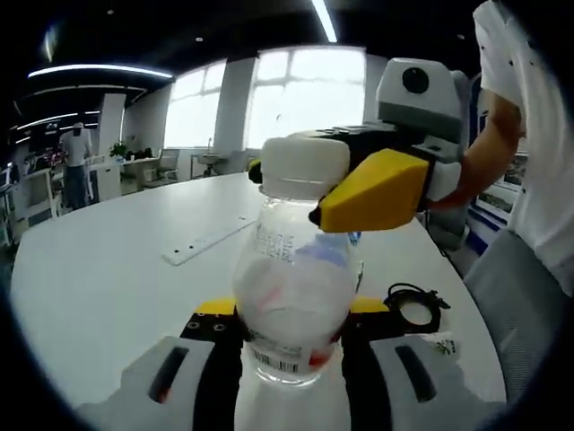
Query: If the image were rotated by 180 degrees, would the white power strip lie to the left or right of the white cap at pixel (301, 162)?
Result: right
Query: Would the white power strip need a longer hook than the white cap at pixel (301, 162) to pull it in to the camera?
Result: yes
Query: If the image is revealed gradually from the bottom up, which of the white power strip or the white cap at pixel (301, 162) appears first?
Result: the white power strip
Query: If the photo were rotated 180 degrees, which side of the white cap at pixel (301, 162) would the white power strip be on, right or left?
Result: right
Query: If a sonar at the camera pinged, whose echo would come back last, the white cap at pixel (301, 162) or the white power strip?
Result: the white power strip
